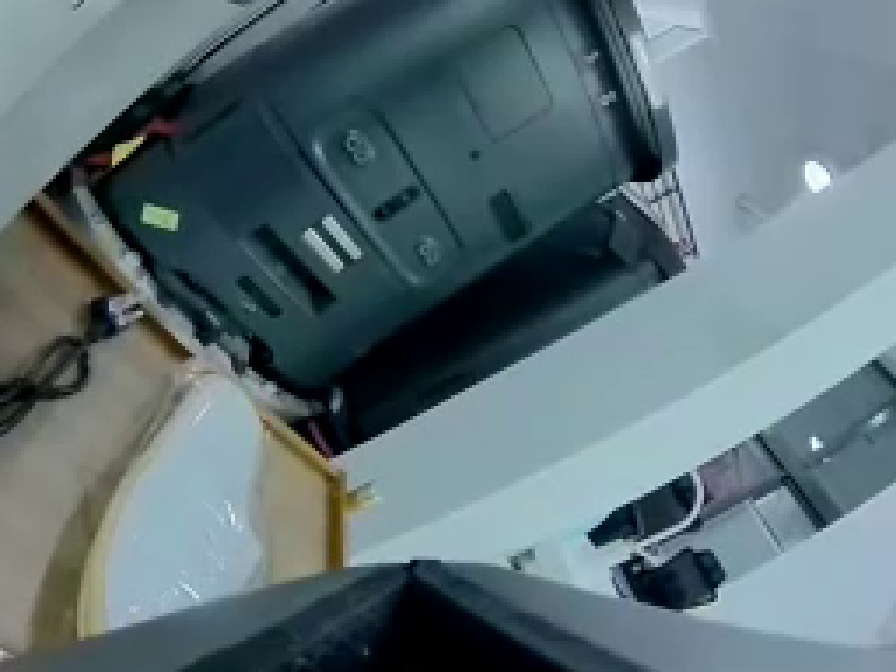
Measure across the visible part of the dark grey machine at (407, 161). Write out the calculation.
Physical size ≈ 55.0 cm
Endpoints: (314, 15), (482, 277)
Size in pixels = √((482 − 314)² + (277 − 15)²) = 311 px
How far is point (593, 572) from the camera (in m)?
1.147
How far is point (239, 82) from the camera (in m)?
0.798
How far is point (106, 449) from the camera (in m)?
0.327
